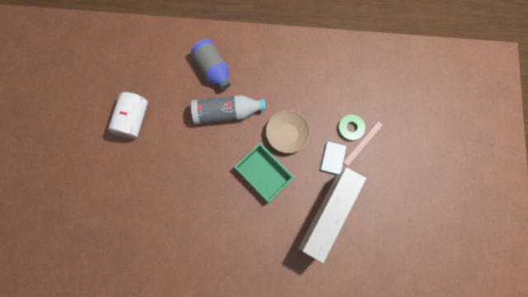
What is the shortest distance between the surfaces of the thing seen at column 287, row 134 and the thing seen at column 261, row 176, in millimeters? Around 18 mm.
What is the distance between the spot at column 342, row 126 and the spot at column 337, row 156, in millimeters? Around 84 mm.
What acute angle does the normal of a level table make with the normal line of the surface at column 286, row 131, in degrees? Around 0°.
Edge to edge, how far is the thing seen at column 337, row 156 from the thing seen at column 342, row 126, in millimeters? Around 21 mm.
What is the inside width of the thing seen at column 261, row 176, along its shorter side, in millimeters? Around 84 mm.
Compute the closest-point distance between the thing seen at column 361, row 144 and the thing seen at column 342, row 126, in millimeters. Around 10 mm.
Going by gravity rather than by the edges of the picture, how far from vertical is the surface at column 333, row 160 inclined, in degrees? Around 90°.
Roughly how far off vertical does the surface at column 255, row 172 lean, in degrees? Around 90°.
